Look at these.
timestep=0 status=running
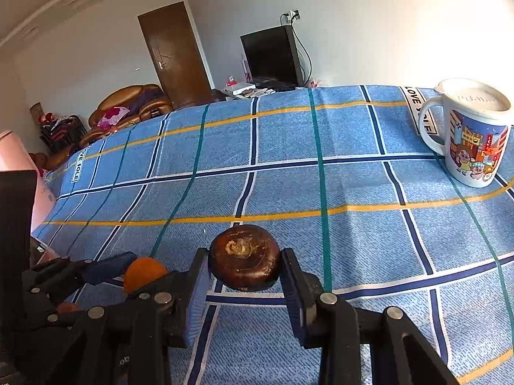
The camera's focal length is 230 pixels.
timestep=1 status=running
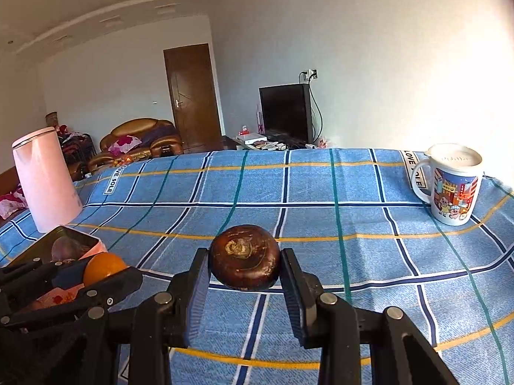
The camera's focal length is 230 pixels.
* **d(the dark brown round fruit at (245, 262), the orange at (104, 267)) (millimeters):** 102
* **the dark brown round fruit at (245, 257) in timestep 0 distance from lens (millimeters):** 109
